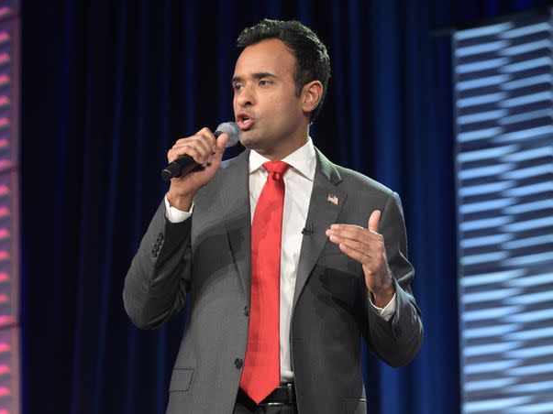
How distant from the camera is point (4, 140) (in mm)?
8567

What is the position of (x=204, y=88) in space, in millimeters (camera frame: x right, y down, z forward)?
(-330, -541, 8714)

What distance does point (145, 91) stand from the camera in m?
8.74

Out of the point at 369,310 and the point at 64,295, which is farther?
the point at 64,295

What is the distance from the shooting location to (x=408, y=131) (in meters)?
7.98

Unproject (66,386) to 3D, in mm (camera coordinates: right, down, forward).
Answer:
(-940, 807, 8548)

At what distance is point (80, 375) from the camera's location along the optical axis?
836cm

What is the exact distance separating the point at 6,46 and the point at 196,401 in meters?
4.98

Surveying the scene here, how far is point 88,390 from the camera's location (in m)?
8.35

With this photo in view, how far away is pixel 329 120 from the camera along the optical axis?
8177 mm

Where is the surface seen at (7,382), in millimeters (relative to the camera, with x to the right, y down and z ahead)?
(-1158, 757, 8224)

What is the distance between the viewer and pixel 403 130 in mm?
8018

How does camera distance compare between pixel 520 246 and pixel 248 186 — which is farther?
pixel 520 246

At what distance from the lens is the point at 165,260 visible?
13.6ft

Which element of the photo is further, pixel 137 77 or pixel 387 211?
pixel 137 77

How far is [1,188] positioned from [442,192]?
6.60ft

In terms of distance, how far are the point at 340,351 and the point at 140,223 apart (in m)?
4.34

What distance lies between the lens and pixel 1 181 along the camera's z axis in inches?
335

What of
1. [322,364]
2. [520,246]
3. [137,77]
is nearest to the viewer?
[322,364]

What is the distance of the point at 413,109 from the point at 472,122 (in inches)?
14.2

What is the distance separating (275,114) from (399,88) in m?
3.47

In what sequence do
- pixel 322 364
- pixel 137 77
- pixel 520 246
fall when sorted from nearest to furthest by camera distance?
pixel 322 364 < pixel 520 246 < pixel 137 77

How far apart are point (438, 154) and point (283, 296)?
12.3 feet
